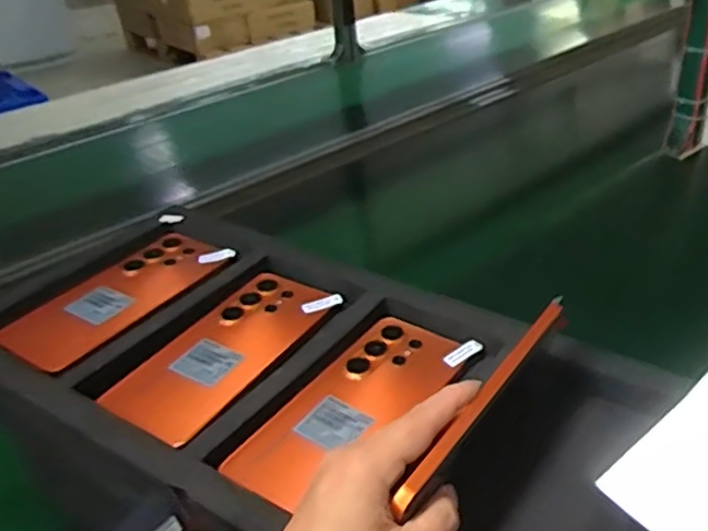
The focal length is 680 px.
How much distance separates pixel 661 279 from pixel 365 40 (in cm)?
103.5

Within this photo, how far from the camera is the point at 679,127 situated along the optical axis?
1.129m

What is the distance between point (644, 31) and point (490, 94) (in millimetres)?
563

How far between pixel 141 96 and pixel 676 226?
123.5cm

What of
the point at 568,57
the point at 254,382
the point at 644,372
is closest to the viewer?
the point at 644,372

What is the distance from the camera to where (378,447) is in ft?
0.981

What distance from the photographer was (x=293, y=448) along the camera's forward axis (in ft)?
1.355

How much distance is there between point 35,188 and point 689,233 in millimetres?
1201

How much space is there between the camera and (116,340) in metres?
0.494

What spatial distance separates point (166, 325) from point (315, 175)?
0.721 metres

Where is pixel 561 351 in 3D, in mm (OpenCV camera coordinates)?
(133, 55, 423)

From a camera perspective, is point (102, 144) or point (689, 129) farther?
point (102, 144)

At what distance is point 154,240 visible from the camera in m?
0.608

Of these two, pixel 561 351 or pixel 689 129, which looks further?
pixel 689 129

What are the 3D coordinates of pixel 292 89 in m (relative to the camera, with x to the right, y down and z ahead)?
(-0.150, -0.438, 1.720)

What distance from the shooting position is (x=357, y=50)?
1731 mm

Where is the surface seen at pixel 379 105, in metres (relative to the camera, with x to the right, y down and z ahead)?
(0.063, -0.382, 1.629)

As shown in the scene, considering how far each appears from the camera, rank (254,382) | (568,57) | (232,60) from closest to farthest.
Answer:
(254,382)
(568,57)
(232,60)

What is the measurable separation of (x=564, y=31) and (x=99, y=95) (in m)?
1.685

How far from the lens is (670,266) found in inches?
46.06

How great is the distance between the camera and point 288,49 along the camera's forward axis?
74.87 inches

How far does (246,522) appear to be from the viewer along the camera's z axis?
366 millimetres

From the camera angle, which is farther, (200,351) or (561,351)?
(200,351)
